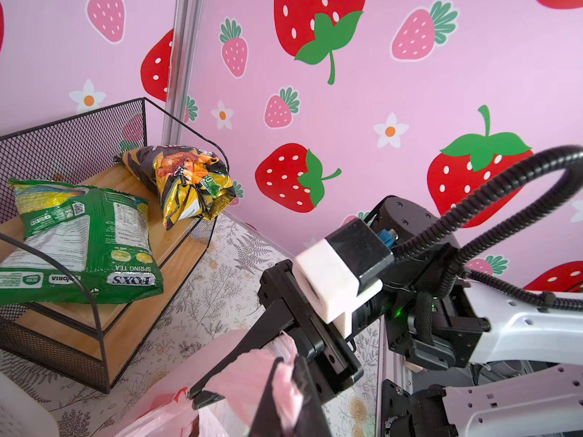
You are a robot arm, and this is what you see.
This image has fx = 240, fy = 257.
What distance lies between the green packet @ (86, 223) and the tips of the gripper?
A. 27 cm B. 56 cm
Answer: A.
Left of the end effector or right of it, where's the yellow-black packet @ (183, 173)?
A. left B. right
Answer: A.
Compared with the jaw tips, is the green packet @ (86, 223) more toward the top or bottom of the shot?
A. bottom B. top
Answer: B.
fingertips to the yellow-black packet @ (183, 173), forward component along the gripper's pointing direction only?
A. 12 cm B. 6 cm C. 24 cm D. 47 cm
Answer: C.
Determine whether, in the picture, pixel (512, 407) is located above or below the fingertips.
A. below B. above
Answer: A.
